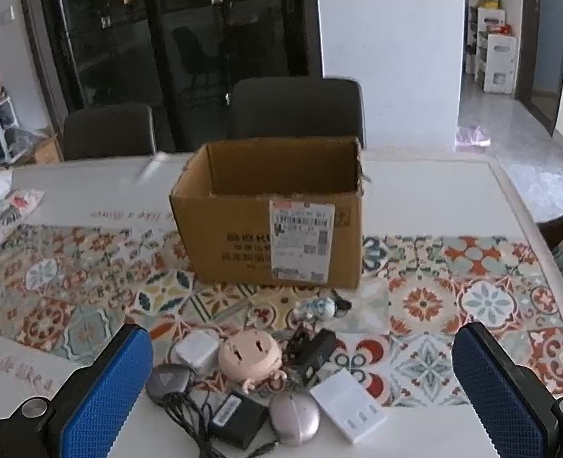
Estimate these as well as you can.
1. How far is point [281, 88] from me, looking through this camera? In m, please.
0.947 meters
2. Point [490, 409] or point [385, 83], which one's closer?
point [490, 409]
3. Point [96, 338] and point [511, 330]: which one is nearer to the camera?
point [511, 330]
